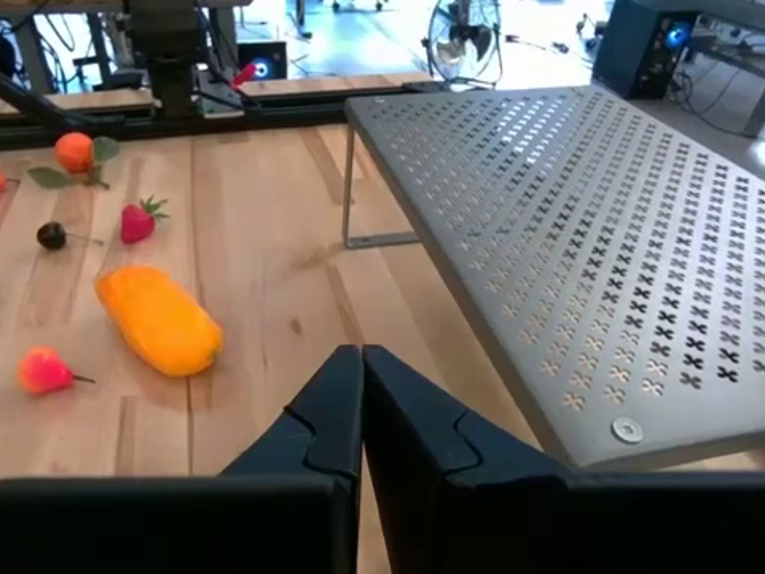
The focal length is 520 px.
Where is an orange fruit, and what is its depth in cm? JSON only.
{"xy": [74, 149], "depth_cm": 56.1}
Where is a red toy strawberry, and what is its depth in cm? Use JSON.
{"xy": [141, 216], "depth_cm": 47.3}
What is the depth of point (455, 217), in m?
0.272
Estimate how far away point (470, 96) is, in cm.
40.5
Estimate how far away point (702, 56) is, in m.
3.124
